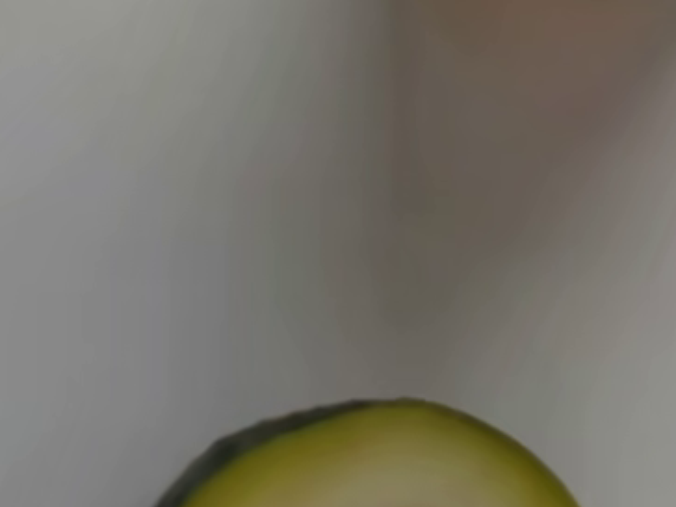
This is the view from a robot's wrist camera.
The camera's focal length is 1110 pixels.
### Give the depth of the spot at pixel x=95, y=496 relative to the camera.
16.3 centimetres

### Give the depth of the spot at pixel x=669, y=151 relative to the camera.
17.7 centimetres

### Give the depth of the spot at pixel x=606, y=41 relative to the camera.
17.2 centimetres

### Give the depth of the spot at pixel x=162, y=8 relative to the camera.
15.7 centimetres

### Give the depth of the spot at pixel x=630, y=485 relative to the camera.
18.2 centimetres

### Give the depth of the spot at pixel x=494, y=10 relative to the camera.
16.7 centimetres

